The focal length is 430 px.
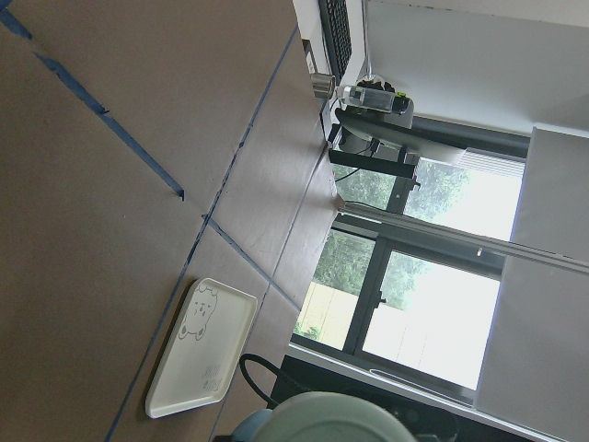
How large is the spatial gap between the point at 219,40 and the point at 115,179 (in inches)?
9.52

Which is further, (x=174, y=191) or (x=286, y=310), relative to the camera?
(x=286, y=310)

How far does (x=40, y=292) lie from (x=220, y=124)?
332 mm

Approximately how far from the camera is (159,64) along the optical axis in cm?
46.9

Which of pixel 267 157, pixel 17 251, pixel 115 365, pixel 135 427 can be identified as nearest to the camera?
pixel 17 251

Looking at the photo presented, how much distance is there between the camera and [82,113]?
391 mm

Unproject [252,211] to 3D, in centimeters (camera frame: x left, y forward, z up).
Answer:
(8.0, 81.1, 2.3)

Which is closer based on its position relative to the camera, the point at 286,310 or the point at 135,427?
the point at 135,427

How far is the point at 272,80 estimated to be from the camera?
74.9 cm

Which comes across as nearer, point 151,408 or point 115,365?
point 115,365

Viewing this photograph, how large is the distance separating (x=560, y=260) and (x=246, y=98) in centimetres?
113.5

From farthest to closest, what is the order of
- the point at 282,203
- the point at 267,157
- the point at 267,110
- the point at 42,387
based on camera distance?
the point at 282,203 > the point at 267,157 > the point at 267,110 > the point at 42,387

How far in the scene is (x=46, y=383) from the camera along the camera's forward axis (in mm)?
435

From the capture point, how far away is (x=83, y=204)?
16.54 inches

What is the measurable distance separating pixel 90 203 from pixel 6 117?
4.73 inches

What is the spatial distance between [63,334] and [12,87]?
0.248m

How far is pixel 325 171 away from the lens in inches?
48.01

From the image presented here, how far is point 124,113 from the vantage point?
0.440 m

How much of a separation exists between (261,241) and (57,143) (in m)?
0.554

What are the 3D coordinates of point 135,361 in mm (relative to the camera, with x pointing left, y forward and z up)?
(215, 577, -186)

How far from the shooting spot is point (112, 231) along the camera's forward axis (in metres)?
0.469

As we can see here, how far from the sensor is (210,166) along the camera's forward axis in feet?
2.050

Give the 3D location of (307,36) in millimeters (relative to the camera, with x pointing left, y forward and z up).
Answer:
(-33, 1095, 479)
